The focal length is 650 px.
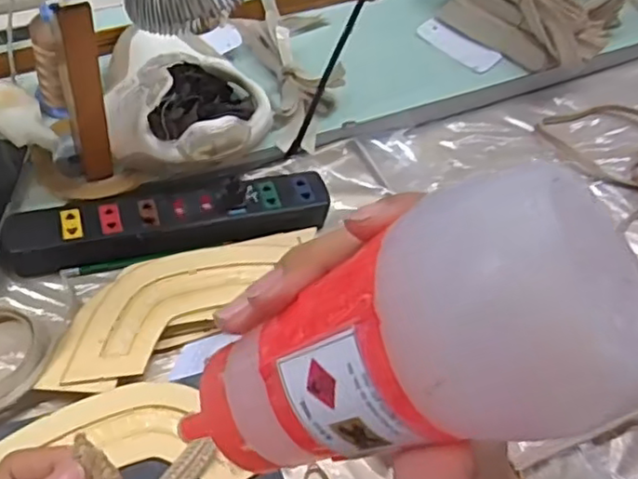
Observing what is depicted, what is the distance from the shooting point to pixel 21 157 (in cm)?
59.6

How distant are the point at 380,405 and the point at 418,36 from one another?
2.420 feet

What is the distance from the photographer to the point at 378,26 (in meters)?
0.817

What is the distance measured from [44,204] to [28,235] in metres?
0.038

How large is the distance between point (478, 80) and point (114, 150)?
17.87 inches

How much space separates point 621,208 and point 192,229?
0.474 meters

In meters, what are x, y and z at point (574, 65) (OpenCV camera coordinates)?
(0.282, -0.197, 0.774)

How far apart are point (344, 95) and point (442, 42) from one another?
0.158m

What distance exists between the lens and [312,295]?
7.84 inches

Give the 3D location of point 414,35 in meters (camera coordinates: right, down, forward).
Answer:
(0.114, -0.255, 0.831)

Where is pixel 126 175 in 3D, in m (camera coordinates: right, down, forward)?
(-0.192, -0.064, 0.618)

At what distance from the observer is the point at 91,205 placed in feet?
1.906

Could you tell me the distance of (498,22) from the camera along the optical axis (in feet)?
2.684

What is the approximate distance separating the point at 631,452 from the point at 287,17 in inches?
22.91

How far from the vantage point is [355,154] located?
720 millimetres

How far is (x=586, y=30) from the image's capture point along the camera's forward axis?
778 mm

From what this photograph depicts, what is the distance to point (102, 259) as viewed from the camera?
566 mm

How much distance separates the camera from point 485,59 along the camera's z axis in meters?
0.823
